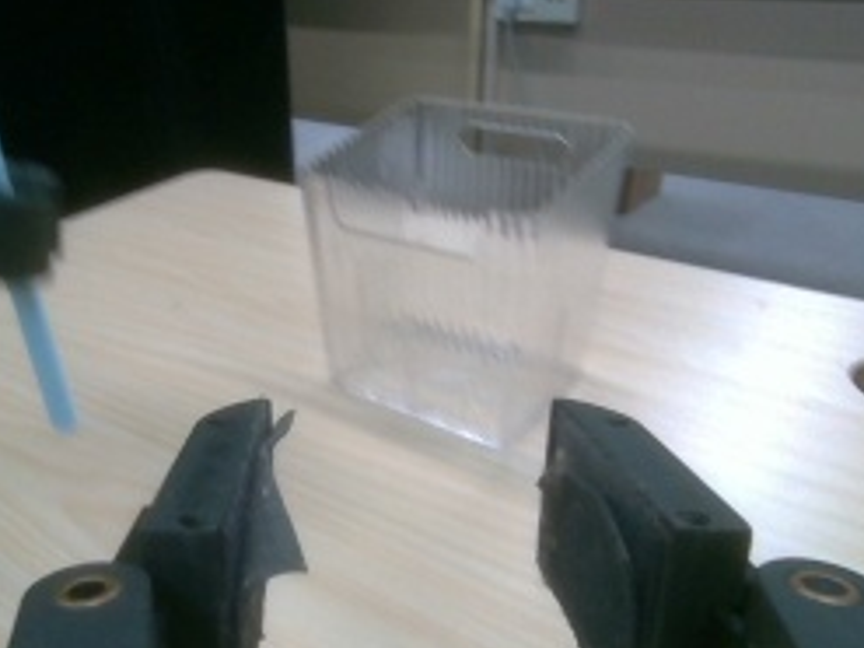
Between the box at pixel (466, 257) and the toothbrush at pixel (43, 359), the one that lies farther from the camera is the box.
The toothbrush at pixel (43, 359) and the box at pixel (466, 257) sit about 0.155 metres from each other.
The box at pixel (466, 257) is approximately 0.126 metres in width.
